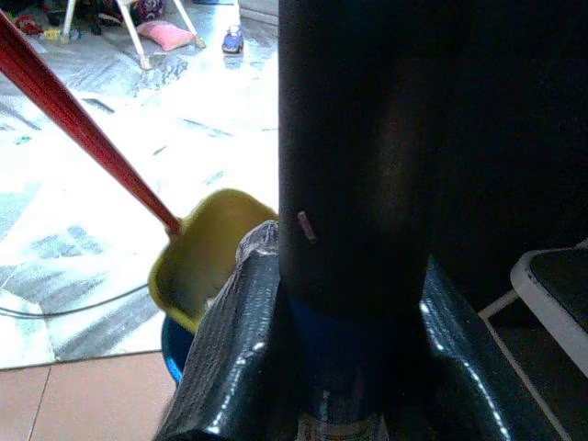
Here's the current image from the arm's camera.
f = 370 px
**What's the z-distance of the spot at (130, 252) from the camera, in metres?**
Around 1.091 metres.

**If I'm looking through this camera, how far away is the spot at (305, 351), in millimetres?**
The camera is 64 millimetres from the spot at (305, 351).

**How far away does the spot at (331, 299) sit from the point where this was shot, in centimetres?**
Roughly 5.9 centimetres from the viewpoint.

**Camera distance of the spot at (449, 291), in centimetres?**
Maybe 6.5 centimetres.

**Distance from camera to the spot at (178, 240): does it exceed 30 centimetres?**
yes

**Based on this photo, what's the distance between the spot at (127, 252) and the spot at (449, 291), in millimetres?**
About 1147 millimetres apart.

